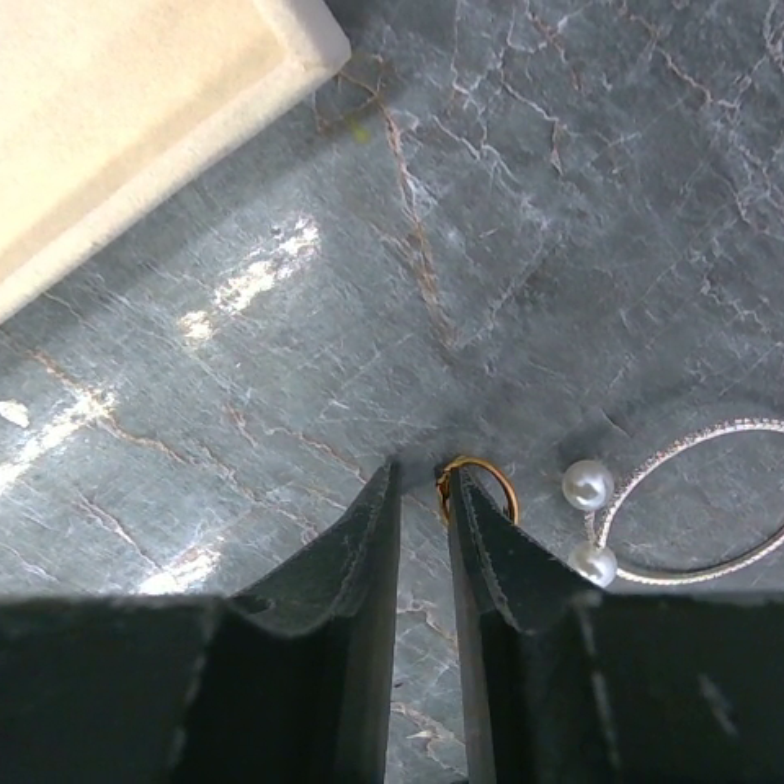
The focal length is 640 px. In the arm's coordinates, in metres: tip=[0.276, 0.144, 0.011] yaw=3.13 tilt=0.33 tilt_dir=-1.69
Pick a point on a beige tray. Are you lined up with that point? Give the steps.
Beige tray: pixel (64, 113)
Spot straight below the gripper: (424, 475)
Offset right in the picture ≈ -0.058 m
Offset up in the picture ≈ 0.080 m
Picture right, in the arm's axes = (cos(yaw), sin(yaw)) = (cos(3.13), sin(3.13)) = (-1.000, 0.012)
Picture up, in the arm's axes = (-sin(yaw), cos(yaw)) = (-0.012, -1.000)
Move = offset right × picture right + offset up × picture up = -0.058 × (-1.000, 0.012) + 0.080 × (-0.012, -1.000) = (0.057, -0.081) m
Target = tip + move = (0.276, 0.144) + (0.057, -0.081) = (0.333, 0.063) m
Length of the move = √(0.057² + (-0.081)²) = 0.099 m
Lined up (within 0.02 m)? 0.099 ≥ 0.02, so no
